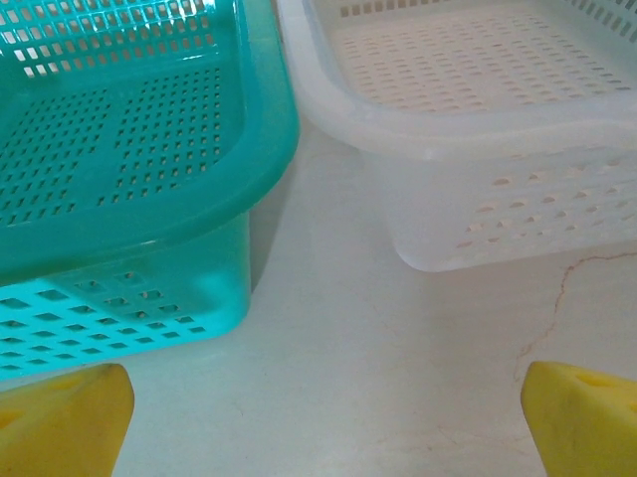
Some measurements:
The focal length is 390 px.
Say whether I should move up or down, in my camera's view, to point at the green basket at (149,124).

That's a move up.

Identify whether the green basket at (149,124) is left or right of the gripper in the image.

Hmm, left.

In a straight line, how far is the white basket at (514,166) from the fingertips?

Distance is 76 mm.

